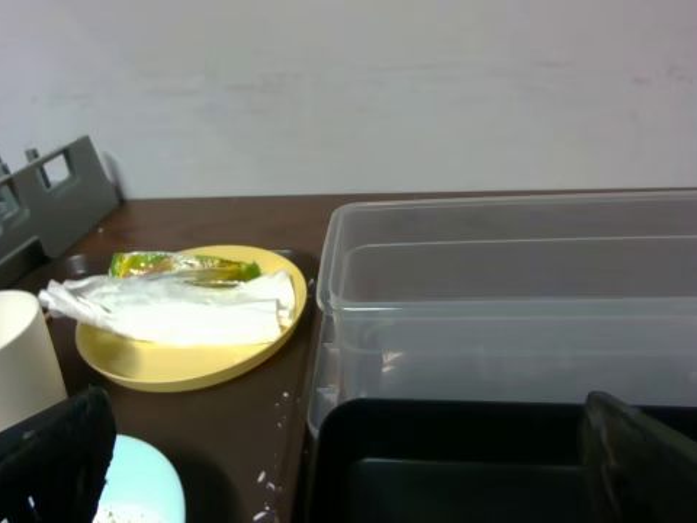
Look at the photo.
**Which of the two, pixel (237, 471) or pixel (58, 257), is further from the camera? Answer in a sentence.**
Measured from the camera, the farther of pixel (237, 471) and pixel (58, 257) is pixel (58, 257).

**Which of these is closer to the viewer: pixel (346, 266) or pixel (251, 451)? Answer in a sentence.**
Checking pixel (346, 266) against pixel (251, 451), the one with less depth is pixel (251, 451).

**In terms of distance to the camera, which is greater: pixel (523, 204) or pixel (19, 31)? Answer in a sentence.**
Of pixel (523, 204) and pixel (19, 31), the one farther from the camera is pixel (19, 31).

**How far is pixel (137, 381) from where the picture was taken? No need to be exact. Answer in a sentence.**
Relative to the camera, pixel (137, 381) sits at a depth of 320 mm.

